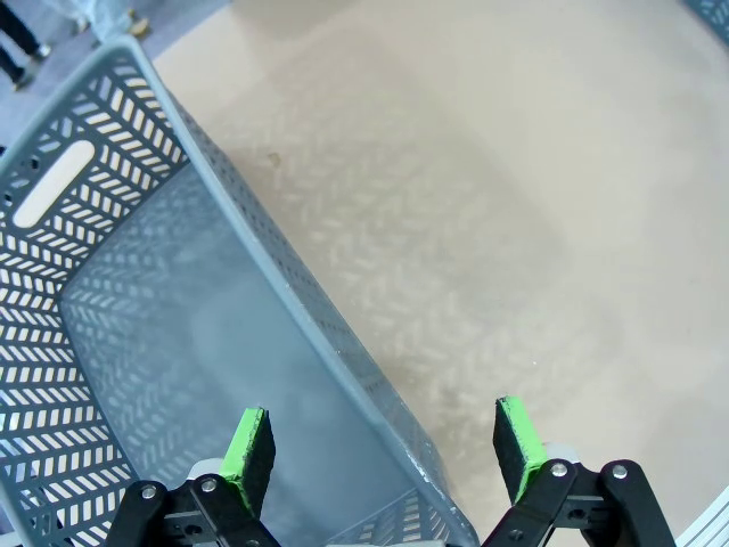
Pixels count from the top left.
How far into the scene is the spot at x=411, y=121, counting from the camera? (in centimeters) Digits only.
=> 26.8
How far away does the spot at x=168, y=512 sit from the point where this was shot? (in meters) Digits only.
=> 0.082
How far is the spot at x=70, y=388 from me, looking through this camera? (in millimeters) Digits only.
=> 251
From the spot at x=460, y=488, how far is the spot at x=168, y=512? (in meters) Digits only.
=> 0.193
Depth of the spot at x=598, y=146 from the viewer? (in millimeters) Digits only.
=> 244
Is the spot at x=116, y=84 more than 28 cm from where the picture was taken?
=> No.
